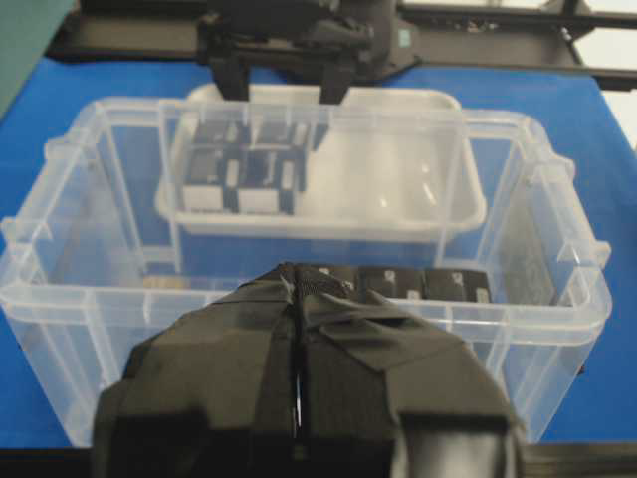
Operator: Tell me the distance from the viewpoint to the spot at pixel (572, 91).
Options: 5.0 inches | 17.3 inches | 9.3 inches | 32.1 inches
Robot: 32.1 inches
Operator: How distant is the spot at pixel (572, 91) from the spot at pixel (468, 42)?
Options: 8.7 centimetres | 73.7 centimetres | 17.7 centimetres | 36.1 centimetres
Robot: 17.7 centimetres
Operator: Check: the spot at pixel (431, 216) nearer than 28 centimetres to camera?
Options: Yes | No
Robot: No
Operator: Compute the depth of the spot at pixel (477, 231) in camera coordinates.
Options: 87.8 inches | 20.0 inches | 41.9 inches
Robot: 20.0 inches
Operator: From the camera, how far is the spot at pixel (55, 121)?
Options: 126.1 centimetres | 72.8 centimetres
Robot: 72.8 centimetres
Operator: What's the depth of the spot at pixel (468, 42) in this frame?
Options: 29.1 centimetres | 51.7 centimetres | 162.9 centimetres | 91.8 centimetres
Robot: 91.8 centimetres
